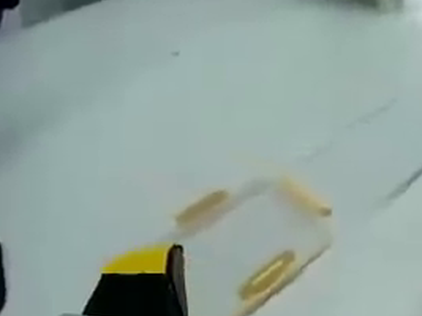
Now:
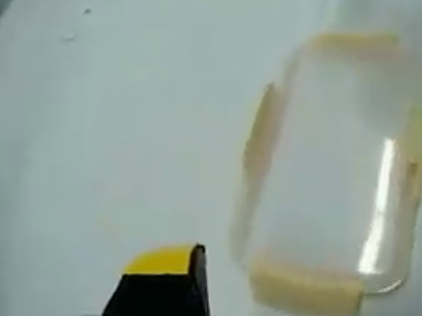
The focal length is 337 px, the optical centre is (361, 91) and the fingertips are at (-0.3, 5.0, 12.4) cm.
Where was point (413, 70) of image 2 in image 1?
[319, 238]
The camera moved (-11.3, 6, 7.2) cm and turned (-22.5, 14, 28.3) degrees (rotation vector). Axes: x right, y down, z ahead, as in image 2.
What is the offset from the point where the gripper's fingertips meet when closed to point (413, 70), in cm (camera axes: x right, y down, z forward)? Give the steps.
In image 1: (319, 238)
Lens distortion: large, but it has little effect on this depth
With the camera's turn undone = (319, 238) rotated by (22.5, -14, -28.3) degrees = (283, 126)
Disparity in x = 283 − 413 = -130 px
Pixels from centre = 283 − 361 = -78 px
Depth = (focal length × move right − pixels from centre × move ahead) ÷ disparity = (337 × (-11.3) − (-78) × 7.2) ÷ (-130) = (-3808.1 − (-561.6)) ÷ (-130) = -3246.5 ÷ (-130) = 25.0 cm
Right of the camera = (x − centre x) × depth ÷ focal length = (413 − 361) × 25.0 ÷ 337 = 3.9 cm
Down from the camera = (y − centre y) × depth ÷ focal length = (70 − 91) × 25.0 ÷ 337 = -1.6 cm
Offset = (right, down, depth) − fingertips = (3.9, -1.6, 25.0) − (-0.3, 5.0, 12.4) = (4.2, -6.6, 12.6) cm
Would the fingertips close on that exact spot? no
